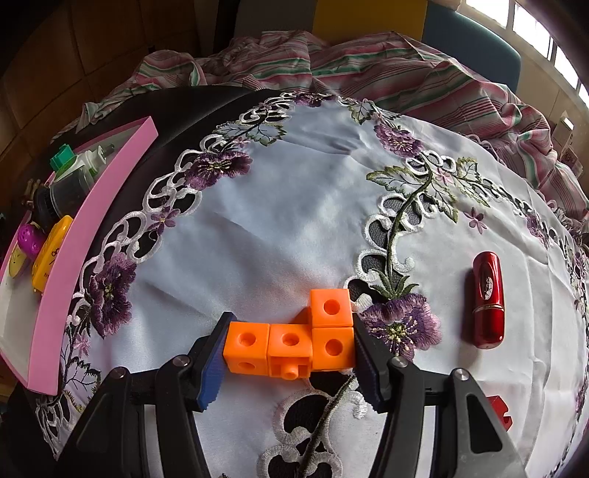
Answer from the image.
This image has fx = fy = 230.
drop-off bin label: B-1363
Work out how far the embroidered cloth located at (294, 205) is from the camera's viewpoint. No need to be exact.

16 centimeters

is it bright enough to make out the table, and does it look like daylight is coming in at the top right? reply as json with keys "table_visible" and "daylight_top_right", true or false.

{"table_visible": true, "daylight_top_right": true}

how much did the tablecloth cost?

i can't tell the price of the tablecloth from a photo.

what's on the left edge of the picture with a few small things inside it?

it's an open pink box or tray with a pale inside.

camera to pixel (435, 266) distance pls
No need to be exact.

14 centimeters

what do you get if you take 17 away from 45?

28

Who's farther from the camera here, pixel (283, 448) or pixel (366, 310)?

pixel (366, 310)

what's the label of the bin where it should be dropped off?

the drop-off bin label is B-1363.

